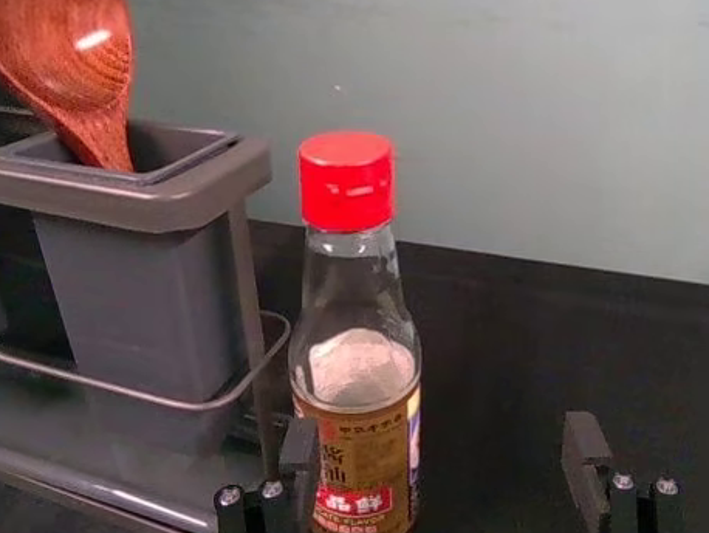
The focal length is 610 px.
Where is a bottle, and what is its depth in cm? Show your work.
Pixel: (355, 355)
Opposite edges: (290, 348), (420, 348)
Span in pixels = 420 - 290 = 130 px
Physical span: about 4.5 cm
Distance from the camera = focal length * physical span / span in pixels = 610 * 4.5 / 130 = 21.1 cm
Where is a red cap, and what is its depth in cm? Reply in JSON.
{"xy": [347, 166], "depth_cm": 17.2}
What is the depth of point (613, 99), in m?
0.687
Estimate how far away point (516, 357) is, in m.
0.366
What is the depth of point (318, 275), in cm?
19.4
